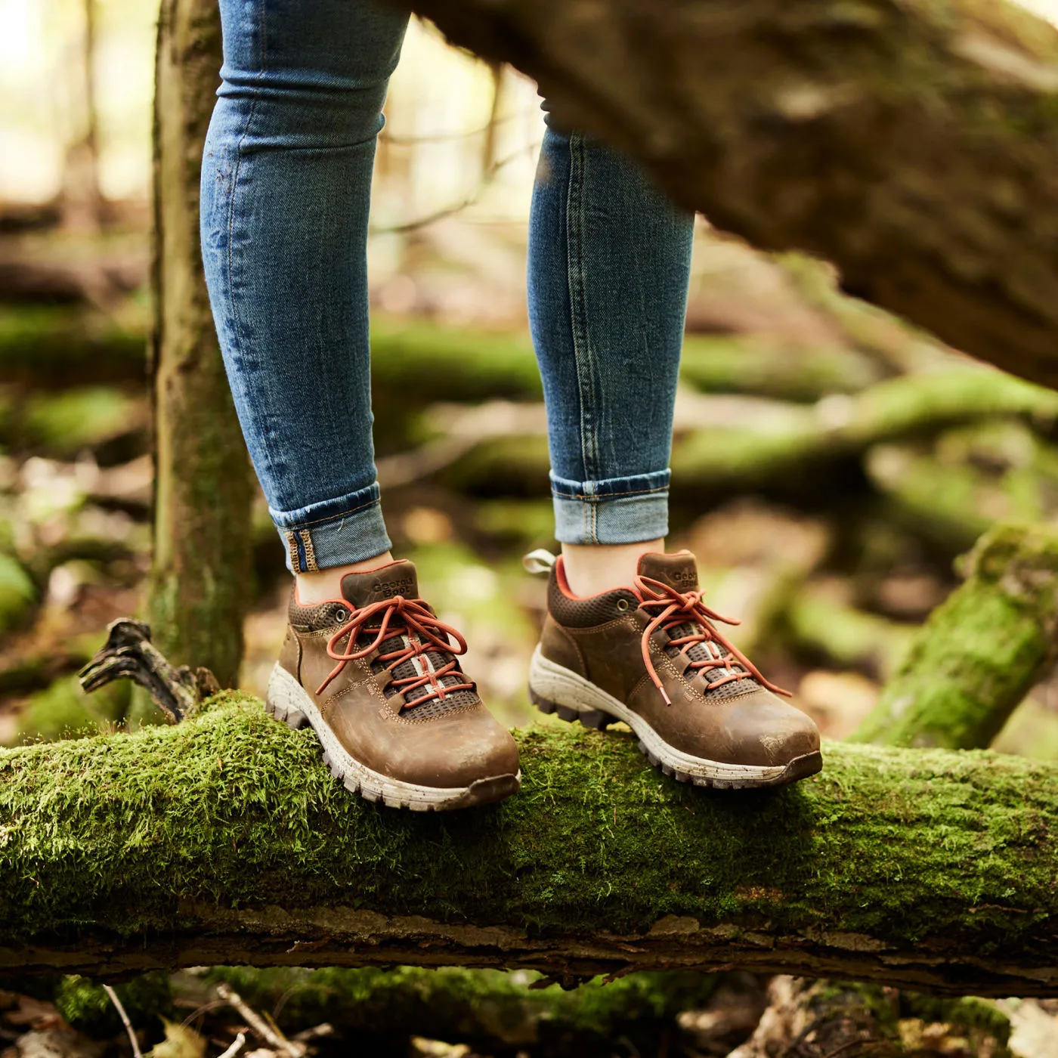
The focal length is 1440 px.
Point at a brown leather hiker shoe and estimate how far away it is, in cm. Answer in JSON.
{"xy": [669, 680], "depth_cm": 108.2}
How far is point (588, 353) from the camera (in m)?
1.08
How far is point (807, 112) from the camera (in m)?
0.69
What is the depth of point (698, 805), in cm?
106.9
